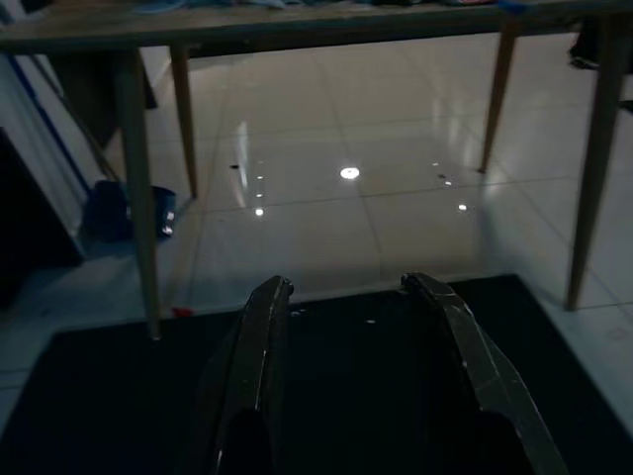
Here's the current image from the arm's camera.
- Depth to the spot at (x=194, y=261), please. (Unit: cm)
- 121.4 cm
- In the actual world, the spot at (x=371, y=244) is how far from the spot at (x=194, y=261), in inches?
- 20.9 in
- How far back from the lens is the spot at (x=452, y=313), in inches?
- 3.3 in
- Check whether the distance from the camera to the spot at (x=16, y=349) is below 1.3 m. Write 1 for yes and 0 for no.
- 1
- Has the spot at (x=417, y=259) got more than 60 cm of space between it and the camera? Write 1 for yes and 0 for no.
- 1
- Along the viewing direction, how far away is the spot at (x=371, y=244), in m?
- 1.225 m
